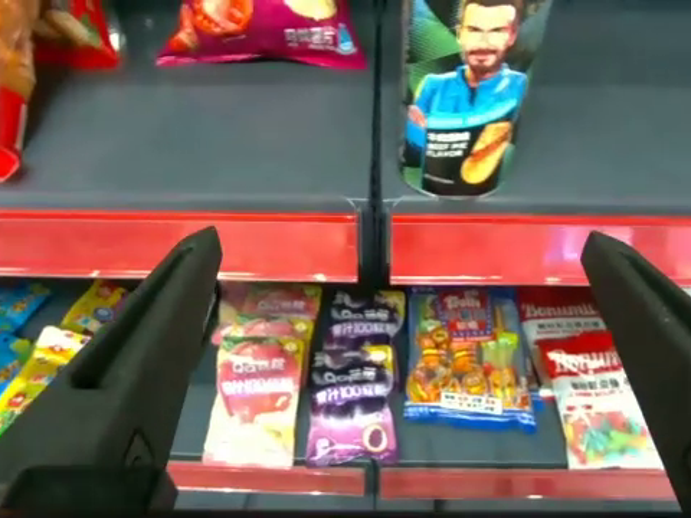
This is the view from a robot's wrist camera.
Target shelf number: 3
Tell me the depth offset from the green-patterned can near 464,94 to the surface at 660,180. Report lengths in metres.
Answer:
~0.051 m
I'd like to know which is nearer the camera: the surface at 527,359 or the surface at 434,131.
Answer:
the surface at 434,131
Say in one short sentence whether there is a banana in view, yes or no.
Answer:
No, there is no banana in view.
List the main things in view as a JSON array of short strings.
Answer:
["can-shaped snack container with a picture of a bearded man", "purple-red snack bag", "pink and yellow candy bags", "purple candy bags", "blue Trolli candy bag", "red and white candy bags", "small yellow and blue packets", "red shelf edges", "dark shelves", "black gripper fingers"]
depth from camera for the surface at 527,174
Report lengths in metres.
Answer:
~0.269 m
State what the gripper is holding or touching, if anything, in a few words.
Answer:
Nothing
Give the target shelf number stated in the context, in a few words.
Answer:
Shelf 3
